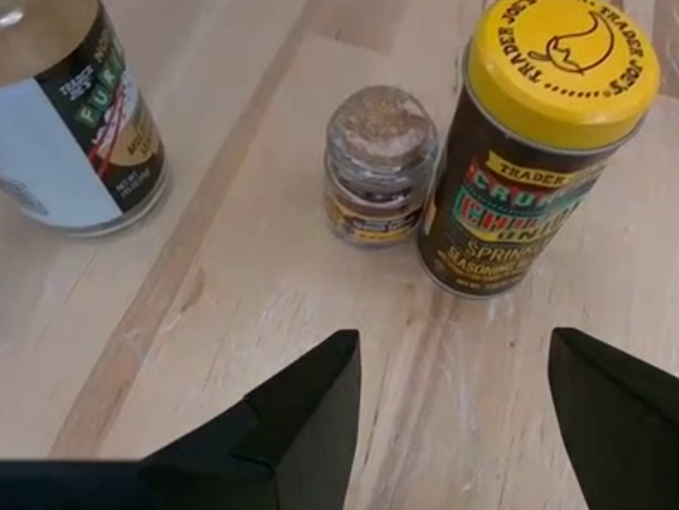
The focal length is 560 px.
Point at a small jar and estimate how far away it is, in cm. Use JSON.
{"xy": [381, 161], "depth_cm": 18.7}
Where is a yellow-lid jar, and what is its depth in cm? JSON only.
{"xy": [533, 138], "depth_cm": 14.0}
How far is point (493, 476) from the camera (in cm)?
19.9
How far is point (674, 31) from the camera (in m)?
0.312
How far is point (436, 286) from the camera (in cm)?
22.9
